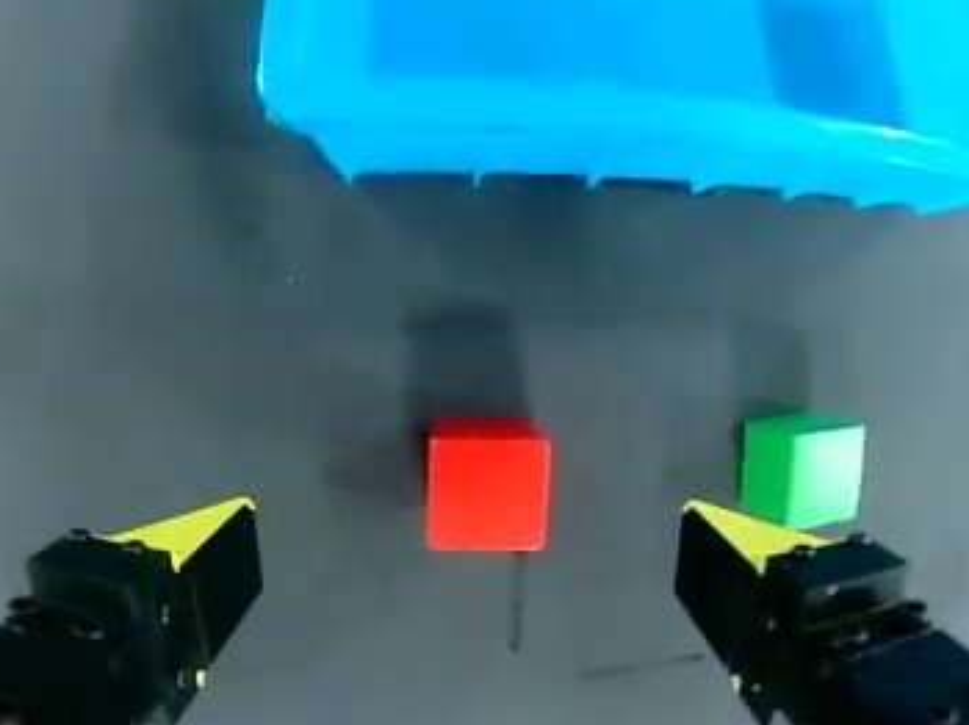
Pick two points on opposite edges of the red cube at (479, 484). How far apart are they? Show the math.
Physical size: about 2.9 cm
Endpoints: (427, 484), (546, 484)
Apparent size = 546 - 427 = 119 px
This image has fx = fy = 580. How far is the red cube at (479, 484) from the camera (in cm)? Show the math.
Depth = focal length * physical size / apparent size = 580 * 2.9 / 119 = 14.1 cm
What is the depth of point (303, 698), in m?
0.156
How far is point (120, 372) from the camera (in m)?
0.158
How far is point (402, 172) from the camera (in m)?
0.165
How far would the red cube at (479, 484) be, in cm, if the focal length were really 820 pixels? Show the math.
Depth = focal length * physical size / apparent size = 820 * 2.9 / 119 = 20.0 cm
